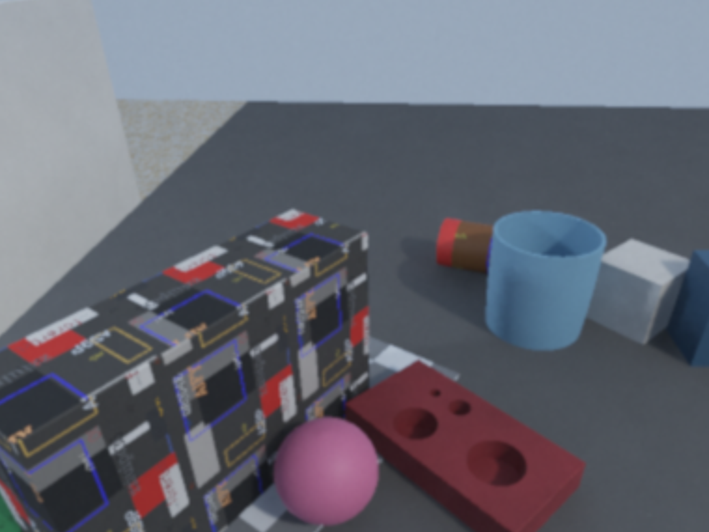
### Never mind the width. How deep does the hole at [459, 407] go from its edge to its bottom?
1.2 cm

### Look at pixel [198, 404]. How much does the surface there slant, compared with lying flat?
90 degrees

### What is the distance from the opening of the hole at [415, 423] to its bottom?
1.7 cm

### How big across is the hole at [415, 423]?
2.8 cm

